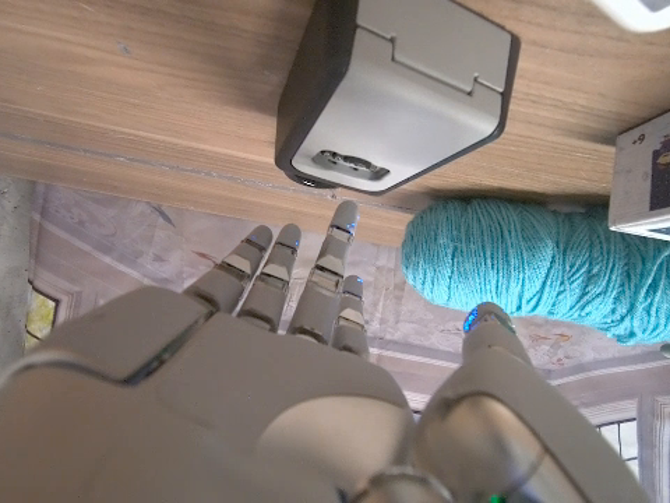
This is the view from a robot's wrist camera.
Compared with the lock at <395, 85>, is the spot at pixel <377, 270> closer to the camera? no
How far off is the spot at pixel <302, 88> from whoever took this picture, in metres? Its depth is about 0.152 metres.
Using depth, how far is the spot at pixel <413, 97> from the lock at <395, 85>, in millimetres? 9 millimetres or so.
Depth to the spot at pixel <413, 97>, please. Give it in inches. Close to 4.9 inches.
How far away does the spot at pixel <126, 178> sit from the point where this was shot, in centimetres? Somewhere near 46.9 centimetres.
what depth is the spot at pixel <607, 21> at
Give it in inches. 5.1 inches or so.
